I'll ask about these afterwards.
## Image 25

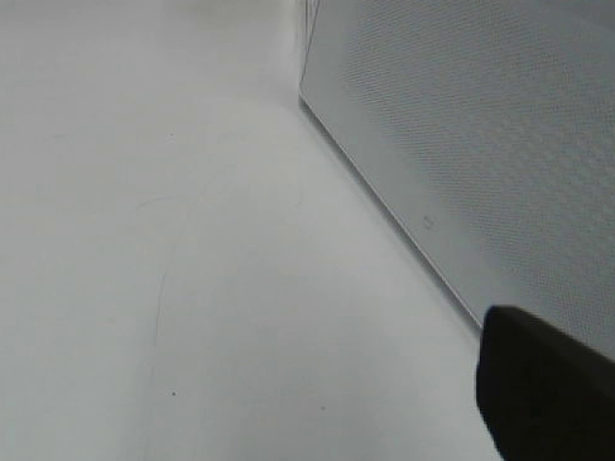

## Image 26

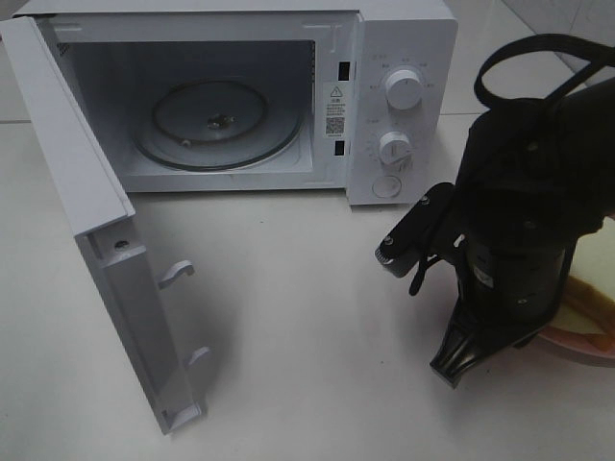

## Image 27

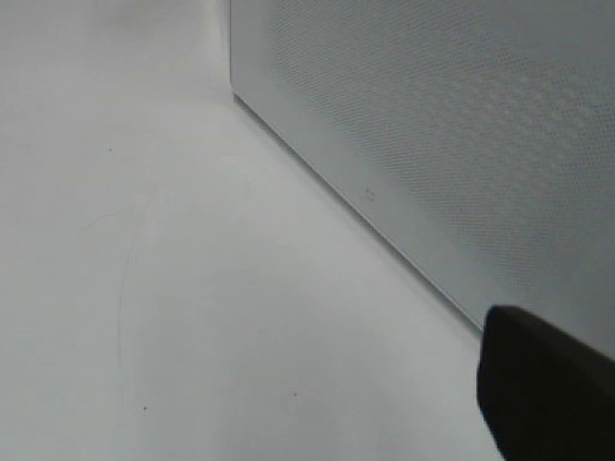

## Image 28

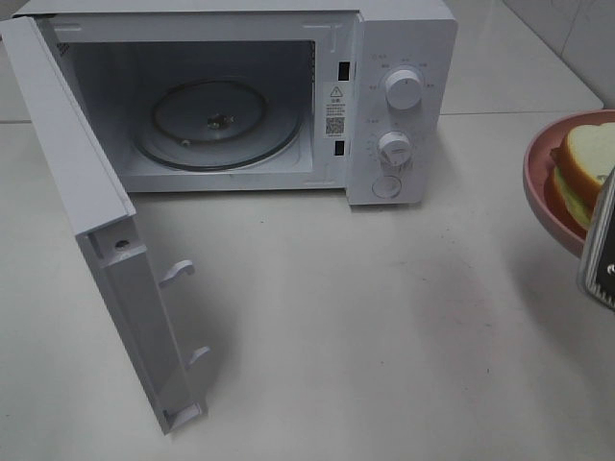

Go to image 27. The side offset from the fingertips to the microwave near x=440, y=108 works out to 0.114 meters right.
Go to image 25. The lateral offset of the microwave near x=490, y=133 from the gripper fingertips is 0.149 meters right.
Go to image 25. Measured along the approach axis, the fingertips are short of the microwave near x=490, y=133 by 0.247 meters.
